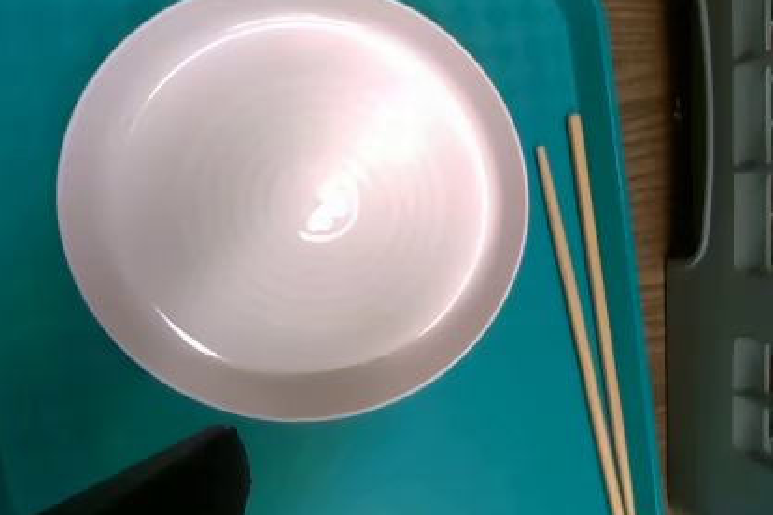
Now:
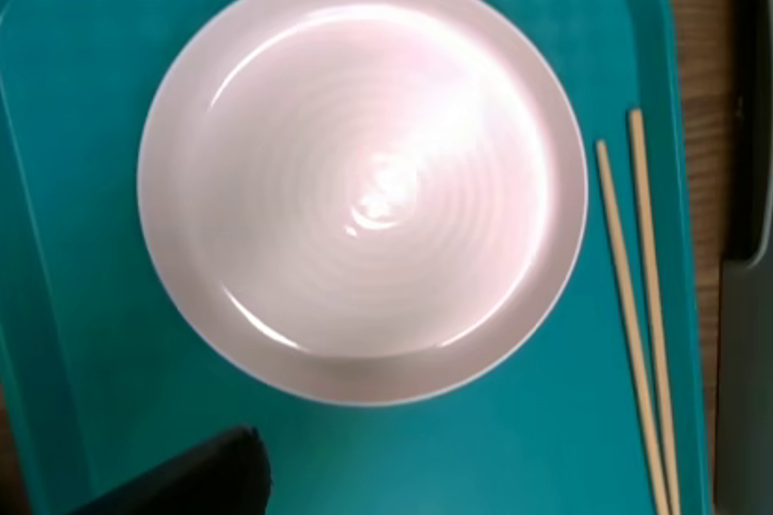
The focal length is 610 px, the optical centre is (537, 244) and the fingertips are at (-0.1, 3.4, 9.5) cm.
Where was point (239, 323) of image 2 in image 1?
[177, 346]
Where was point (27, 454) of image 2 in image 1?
out of view
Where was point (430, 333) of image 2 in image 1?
[379, 342]
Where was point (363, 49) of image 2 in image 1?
[295, 60]
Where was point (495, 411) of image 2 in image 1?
[448, 418]
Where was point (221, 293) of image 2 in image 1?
[156, 317]
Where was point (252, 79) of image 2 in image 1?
[180, 93]
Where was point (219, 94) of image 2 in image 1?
[144, 109]
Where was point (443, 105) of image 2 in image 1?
[380, 114]
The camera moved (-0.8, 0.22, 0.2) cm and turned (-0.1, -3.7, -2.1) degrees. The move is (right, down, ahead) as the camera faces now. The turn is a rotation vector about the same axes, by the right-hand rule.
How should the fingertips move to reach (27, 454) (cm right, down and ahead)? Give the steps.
Match in image 1: out of view, so can't triangulate
Depth ≈ 22.9 cm
Right of the camera ≈ -19.5 cm
Down from the camera ≈ 8.0 cm
From the fingertips = (right, down, depth) - fingertips = (-19.5, 8.0, 22.9) - (-0.1, 3.4, 9.5) = (-19.4, 4.6, 13.4) cm
Between the fingers? no
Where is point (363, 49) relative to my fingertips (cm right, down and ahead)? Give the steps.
Match in image 1: (295, 60)
Lens distortion: small
With the camera's turn undone = (295, 60) rotated by (0.1, 3.7, 2.1) degrees = (346, 55)
Shift in x = 346 - 363 = -17 px
Pixels from centre = 346 - 537 = -191 px
Depth = (focal length · move right - pixels from centre · move ahead) / shift = (610 · (-0.8) - (-191) · 0.2) / (-17) = (-488 - (-38.2)) / (-17) = -449.8 / (-17) = 26.5 cm
Right of the camera = (x - centre x) · depth / focal length = (363 - 537) · 26.5 / 610 = -7.6 cm
Down from the camera = (y - centre y) · depth / focal length = (49 - 244) · 26.5 / 610 = -8.5 cm
From the fingertips = (right, down, depth) - fingertips = (-7.6, -8.5, 26.5) - (-0.1, 3.4, 9.5) = (-7.5, -11.9, 17.0) cm
Between the fingers? no
